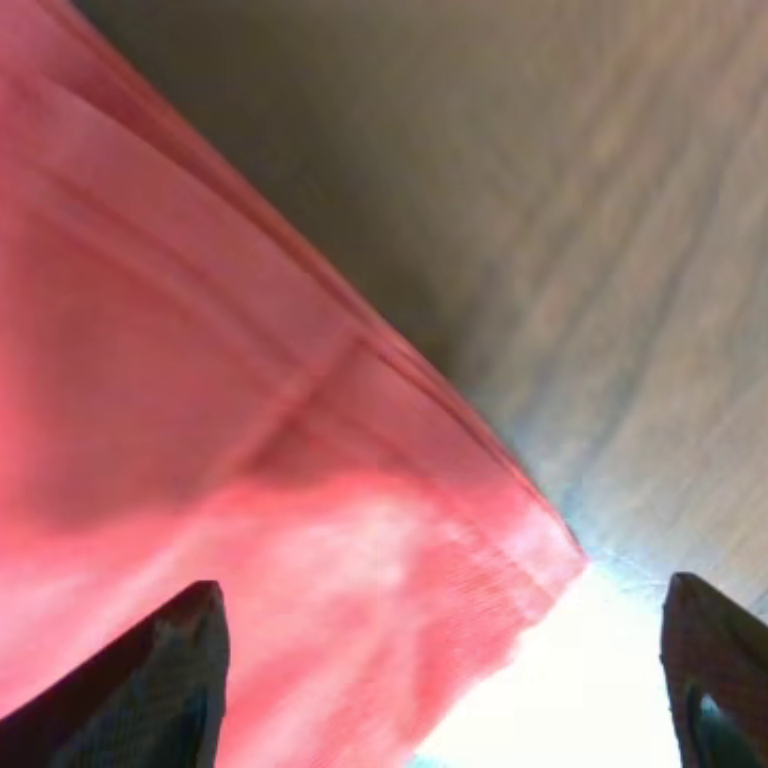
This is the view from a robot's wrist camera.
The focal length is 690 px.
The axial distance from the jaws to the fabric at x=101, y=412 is 0.04 meters.
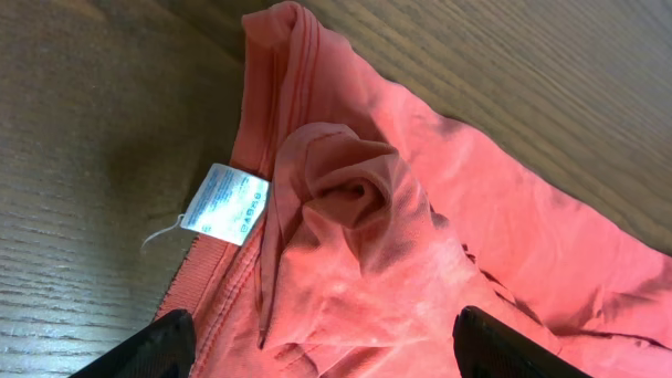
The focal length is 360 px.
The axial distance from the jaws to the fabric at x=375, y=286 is 0.05 meters.
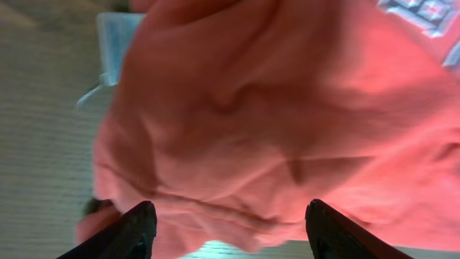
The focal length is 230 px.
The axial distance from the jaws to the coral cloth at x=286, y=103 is 0.05 meters.
